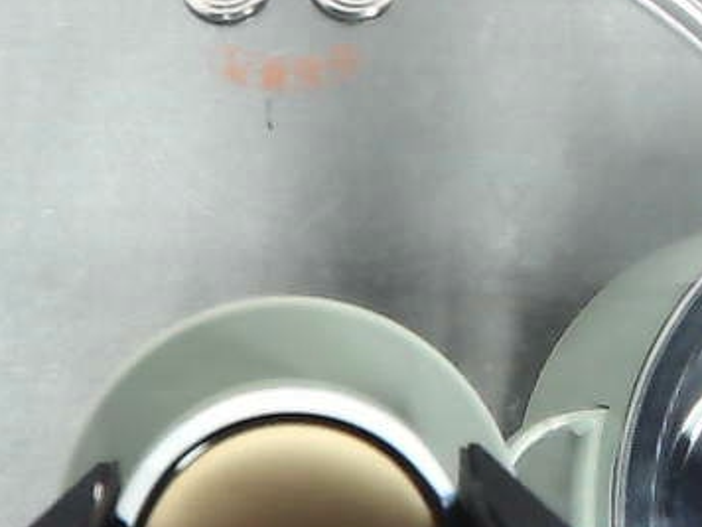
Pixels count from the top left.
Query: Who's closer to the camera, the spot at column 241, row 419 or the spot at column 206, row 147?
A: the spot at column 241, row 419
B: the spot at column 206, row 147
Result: A
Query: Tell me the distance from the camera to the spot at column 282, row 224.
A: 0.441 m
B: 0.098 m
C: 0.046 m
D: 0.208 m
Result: A
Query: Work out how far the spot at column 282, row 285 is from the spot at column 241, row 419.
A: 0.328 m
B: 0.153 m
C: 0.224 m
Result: A
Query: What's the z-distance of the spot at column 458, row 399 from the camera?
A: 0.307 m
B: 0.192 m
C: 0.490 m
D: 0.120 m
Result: A
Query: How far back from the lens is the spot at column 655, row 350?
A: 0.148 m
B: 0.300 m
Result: B
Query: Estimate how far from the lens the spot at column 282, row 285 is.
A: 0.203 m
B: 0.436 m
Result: B
